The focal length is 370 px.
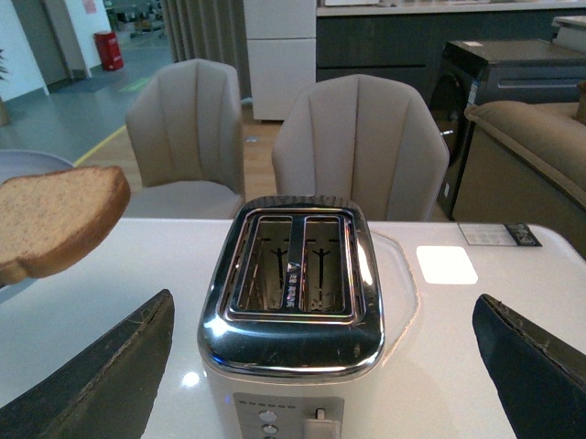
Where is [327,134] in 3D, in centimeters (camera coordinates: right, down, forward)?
(10.1, -26.5, 108.7)

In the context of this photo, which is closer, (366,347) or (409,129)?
(366,347)

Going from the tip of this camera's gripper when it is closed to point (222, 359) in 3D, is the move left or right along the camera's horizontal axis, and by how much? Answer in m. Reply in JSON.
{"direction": "left", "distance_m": 0.060}

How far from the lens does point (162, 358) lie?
0.302ft

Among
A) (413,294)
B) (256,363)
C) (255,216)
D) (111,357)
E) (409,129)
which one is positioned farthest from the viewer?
(409,129)

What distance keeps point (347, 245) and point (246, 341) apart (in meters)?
0.152

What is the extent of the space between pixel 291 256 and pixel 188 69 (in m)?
1.282

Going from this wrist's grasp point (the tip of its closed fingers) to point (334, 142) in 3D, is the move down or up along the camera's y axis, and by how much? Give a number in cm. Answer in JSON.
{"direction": "up", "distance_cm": 26.8}

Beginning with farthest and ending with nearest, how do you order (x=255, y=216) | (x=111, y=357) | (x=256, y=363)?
1. (x=255, y=216)
2. (x=256, y=363)
3. (x=111, y=357)

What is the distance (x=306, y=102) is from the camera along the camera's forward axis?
41.97 inches

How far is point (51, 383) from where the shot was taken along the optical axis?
0.216ft

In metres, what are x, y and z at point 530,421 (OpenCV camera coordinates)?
(0.052, 0.044, 0.080)

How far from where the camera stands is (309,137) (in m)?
1.079

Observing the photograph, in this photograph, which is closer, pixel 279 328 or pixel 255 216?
pixel 279 328

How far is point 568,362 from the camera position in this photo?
7.2cm

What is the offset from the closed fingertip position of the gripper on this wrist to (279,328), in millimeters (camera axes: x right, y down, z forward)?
(-19, 61, 188)

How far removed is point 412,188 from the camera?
108.4cm

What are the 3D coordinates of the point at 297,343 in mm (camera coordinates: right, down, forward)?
(3, 91, 276)

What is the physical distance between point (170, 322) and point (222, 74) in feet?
4.602

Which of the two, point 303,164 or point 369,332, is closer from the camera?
point 369,332

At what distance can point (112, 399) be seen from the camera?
0.234 ft

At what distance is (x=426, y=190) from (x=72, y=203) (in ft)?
3.134

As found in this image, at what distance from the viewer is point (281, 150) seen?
1034 mm

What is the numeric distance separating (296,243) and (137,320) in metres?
0.299

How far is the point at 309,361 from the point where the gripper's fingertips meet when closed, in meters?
0.182

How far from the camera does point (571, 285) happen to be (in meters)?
0.593

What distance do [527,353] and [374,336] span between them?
20.9cm
